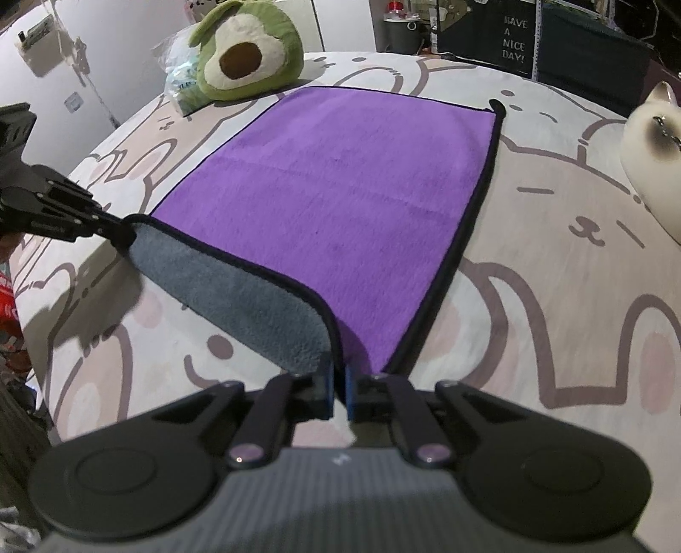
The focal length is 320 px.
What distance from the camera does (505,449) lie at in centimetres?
5.3

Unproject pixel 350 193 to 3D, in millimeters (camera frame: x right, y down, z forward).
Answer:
(8, -78, 252)

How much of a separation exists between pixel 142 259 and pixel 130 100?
3.160 feet

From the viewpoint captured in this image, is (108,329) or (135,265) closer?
(108,329)

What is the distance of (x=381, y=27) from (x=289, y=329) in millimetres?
2274

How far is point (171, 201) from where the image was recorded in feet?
0.978

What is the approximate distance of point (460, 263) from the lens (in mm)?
203

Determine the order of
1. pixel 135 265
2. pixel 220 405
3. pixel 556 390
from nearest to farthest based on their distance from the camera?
pixel 220 405, pixel 556 390, pixel 135 265

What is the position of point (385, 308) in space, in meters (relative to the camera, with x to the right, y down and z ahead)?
(0.028, 0.012, 0.193)

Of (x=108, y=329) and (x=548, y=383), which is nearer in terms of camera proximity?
(x=548, y=383)

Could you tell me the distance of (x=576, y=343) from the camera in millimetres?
157

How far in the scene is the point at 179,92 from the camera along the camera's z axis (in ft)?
1.332

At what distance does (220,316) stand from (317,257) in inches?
3.10

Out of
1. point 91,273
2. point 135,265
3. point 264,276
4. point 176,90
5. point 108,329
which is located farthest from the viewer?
point 176,90

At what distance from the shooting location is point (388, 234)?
0.223 meters

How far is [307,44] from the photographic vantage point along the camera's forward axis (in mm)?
1892

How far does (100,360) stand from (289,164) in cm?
25.4

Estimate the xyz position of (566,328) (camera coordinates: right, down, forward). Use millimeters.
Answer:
(145, 25, 164)

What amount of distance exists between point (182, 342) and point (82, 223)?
5.81 inches

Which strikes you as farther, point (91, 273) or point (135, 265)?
point (91, 273)

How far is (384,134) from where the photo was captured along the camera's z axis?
292 millimetres

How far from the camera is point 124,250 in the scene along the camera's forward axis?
25.8cm

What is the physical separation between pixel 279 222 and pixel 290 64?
0.315 meters
